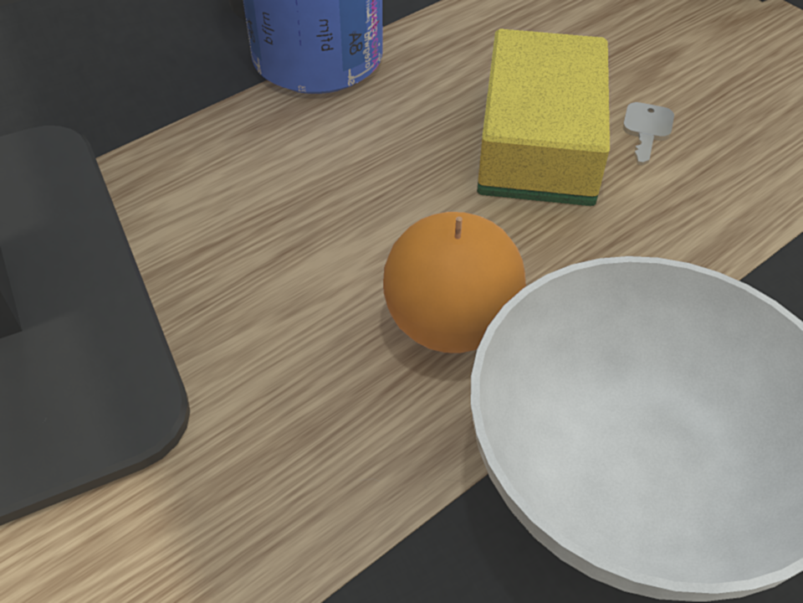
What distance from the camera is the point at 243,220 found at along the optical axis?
428 mm

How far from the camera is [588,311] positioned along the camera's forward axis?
1.174 feet

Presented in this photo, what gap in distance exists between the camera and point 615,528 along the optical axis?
0.322 meters

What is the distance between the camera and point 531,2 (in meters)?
0.553

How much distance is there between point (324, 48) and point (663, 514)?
29.2cm

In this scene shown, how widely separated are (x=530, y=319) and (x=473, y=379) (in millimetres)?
49

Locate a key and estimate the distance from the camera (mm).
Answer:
(647, 126), 471 mm

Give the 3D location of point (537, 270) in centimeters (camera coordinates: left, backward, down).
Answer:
(-6.4, -40.9, -1.5)

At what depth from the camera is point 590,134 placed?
1.353 feet

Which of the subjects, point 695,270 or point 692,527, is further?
point 695,270

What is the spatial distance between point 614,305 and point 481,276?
6.2 centimetres

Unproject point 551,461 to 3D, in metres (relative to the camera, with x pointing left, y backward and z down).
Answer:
(-0.059, -0.339, 0.063)

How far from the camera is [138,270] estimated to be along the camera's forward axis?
1.300 feet

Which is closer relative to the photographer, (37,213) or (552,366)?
(552,366)

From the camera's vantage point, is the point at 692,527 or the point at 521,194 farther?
the point at 521,194

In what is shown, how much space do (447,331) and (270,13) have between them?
0.213 m

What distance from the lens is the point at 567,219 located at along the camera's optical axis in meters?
0.430

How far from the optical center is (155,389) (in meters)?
0.353
